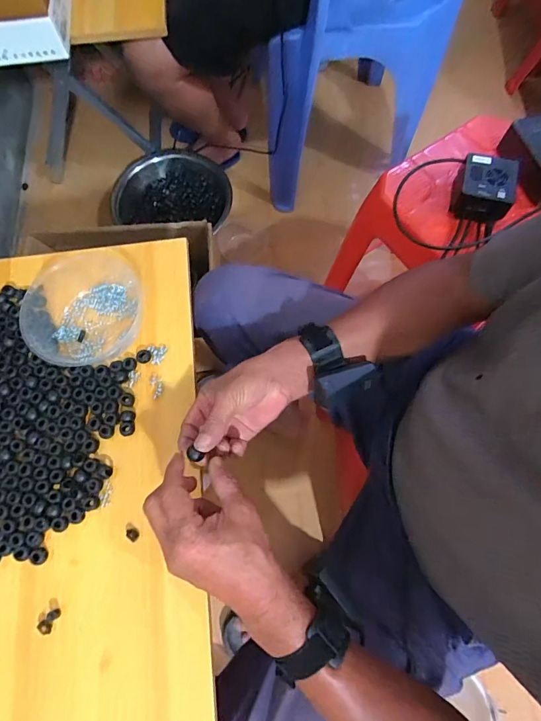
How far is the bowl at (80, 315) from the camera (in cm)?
49.4
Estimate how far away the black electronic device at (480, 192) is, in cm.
56.5
